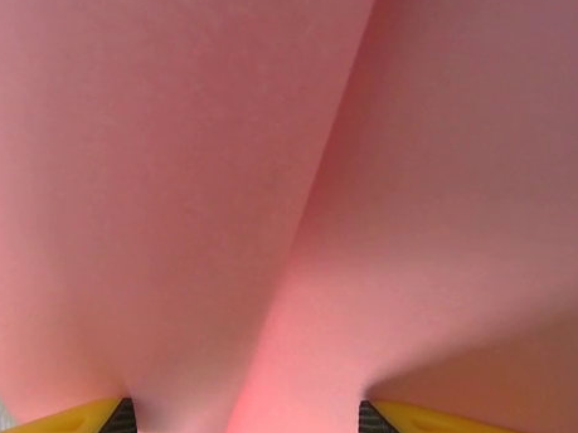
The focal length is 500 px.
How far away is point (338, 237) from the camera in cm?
6.9

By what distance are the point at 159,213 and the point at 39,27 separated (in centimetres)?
3.3

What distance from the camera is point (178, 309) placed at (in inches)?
3.35

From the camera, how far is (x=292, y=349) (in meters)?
0.086

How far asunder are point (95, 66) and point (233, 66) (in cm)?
2.2

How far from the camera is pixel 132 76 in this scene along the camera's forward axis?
0.068 meters

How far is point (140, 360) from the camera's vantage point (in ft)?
0.301

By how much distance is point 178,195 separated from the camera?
0.243 feet

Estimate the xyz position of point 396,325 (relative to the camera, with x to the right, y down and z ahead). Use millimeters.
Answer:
(15, 16, 73)

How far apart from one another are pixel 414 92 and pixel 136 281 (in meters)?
0.055

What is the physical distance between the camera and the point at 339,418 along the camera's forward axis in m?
0.091

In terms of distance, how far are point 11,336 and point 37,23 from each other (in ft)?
0.218

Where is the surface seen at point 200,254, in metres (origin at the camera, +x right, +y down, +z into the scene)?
(-0.014, 0.006, 0.079)

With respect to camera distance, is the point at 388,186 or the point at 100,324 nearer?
the point at 388,186

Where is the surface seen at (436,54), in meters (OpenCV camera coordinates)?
(0.015, -0.016, 0.052)

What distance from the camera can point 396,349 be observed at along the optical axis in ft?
0.249

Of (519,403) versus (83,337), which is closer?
(519,403)

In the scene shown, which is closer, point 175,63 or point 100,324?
point 175,63

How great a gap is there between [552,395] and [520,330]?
12mm

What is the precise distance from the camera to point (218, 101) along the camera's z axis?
65mm

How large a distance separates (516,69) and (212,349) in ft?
0.218
